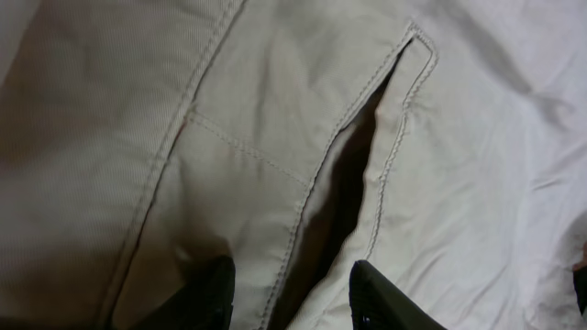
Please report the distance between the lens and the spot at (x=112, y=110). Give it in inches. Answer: 3 inches
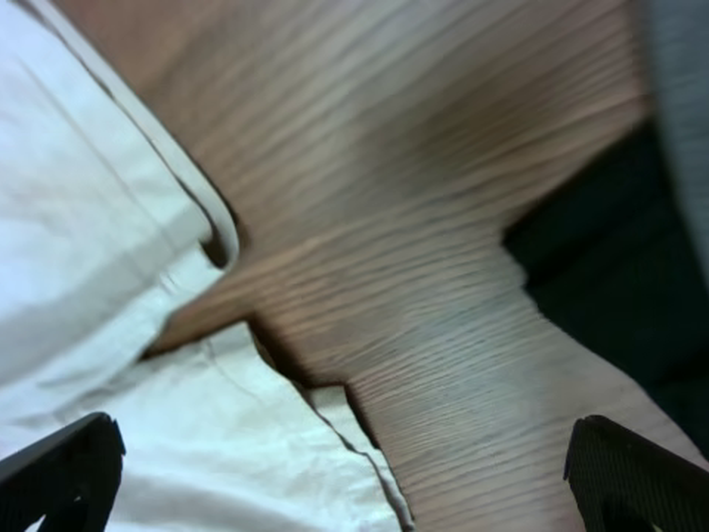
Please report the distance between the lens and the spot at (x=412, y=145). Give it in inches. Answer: 9 inches
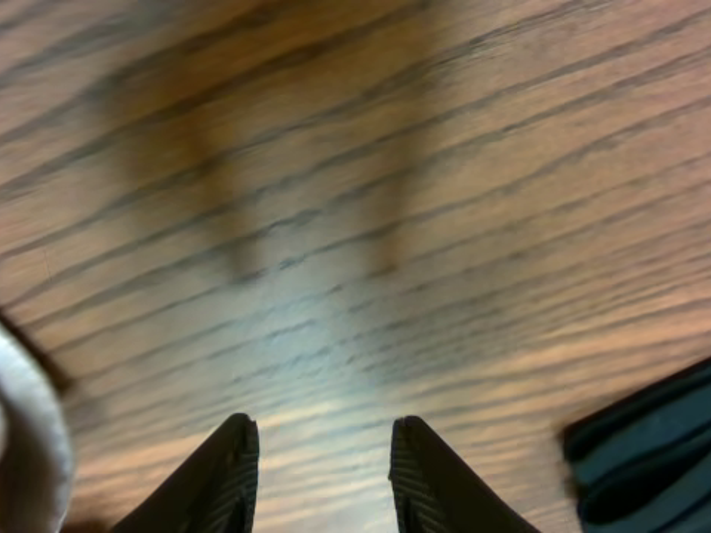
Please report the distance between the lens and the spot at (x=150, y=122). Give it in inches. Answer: 3 inches
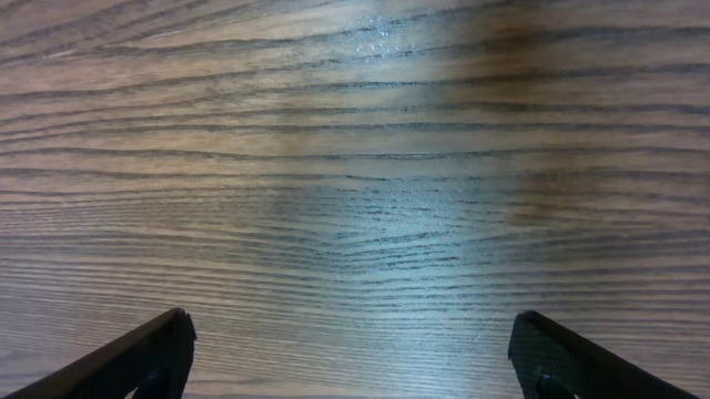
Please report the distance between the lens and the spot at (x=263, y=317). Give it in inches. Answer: 6 inches
